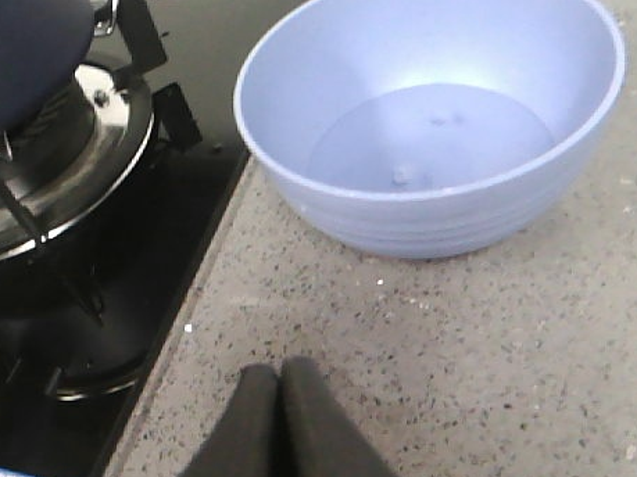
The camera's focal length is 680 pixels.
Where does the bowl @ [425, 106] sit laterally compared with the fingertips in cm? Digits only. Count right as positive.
+7.1
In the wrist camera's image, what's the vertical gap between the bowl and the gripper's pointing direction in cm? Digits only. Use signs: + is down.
-1.0
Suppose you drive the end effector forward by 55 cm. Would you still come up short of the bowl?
No
